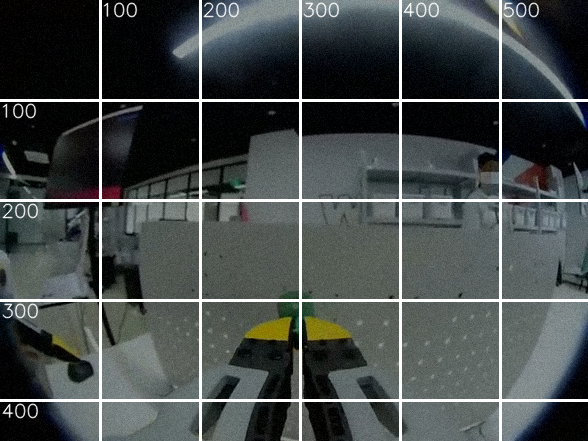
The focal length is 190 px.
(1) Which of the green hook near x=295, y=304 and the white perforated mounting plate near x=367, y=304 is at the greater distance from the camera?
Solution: the white perforated mounting plate
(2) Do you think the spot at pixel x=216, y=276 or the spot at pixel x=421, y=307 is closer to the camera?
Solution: the spot at pixel x=421, y=307
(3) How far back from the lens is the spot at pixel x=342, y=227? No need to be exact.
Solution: 169 mm
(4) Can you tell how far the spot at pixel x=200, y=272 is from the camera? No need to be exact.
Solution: 216 mm
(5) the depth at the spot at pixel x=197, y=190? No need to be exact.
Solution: 4064 mm
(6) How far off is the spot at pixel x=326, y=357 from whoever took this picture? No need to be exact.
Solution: 65 mm
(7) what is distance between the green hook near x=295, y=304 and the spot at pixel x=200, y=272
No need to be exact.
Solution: 150 mm
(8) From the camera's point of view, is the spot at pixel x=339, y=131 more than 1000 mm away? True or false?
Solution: true
